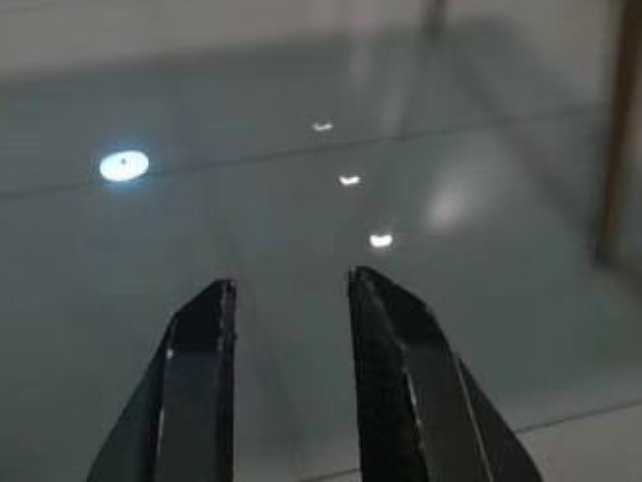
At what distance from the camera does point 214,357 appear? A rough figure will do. approximately 9 centimeters
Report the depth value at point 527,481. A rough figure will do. approximately 8 centimeters
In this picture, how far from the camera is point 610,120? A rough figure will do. approximately 107 centimeters
